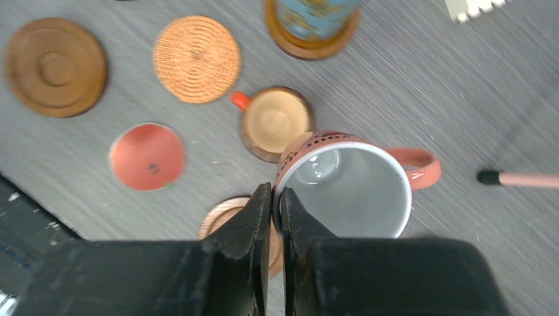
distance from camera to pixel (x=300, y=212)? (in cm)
The camera is 10.2 centimeters from pixel (x=300, y=212).

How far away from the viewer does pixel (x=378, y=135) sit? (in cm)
Pixel (x=378, y=135) sits about 34.7 centimeters away.

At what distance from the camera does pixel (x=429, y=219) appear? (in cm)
Around 35.7 centimeters.

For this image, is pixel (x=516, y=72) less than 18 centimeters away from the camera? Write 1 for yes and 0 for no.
0

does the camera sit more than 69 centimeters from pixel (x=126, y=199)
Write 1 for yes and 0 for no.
0

